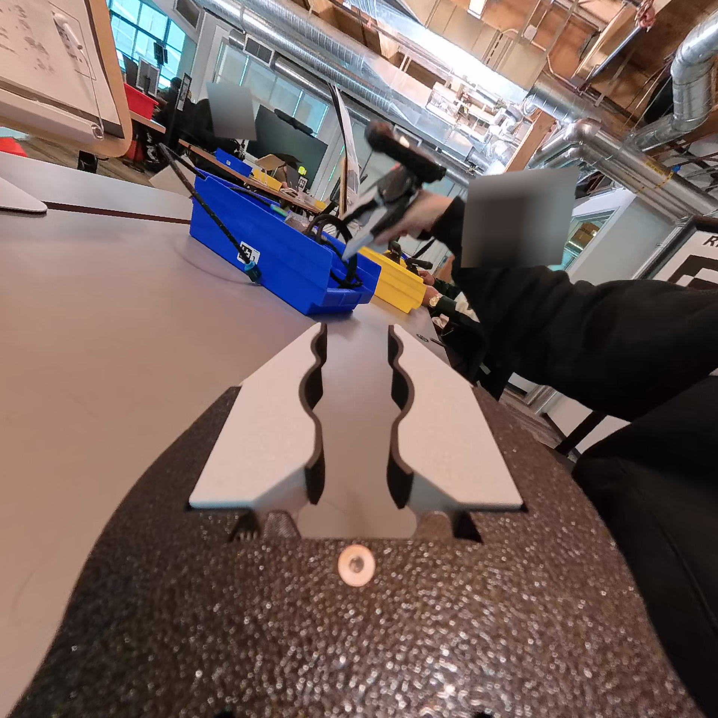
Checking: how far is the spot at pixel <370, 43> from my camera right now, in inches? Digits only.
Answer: 182.5
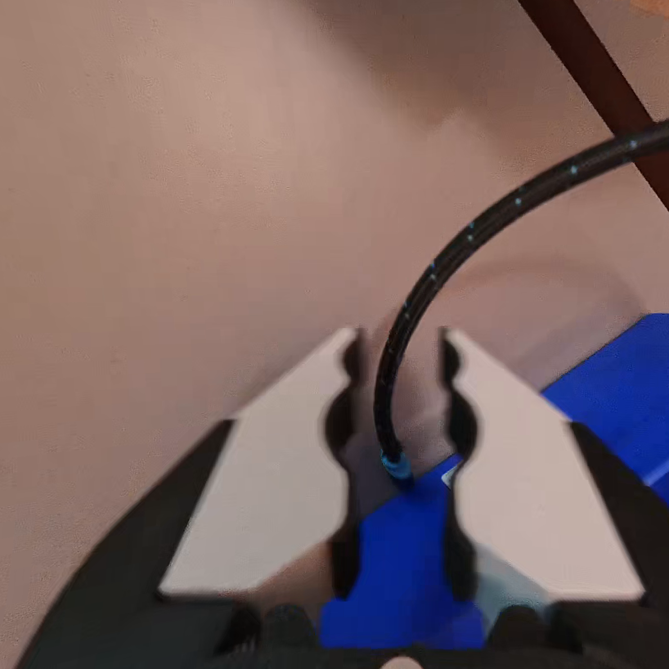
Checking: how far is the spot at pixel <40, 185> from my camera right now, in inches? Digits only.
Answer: 7.9
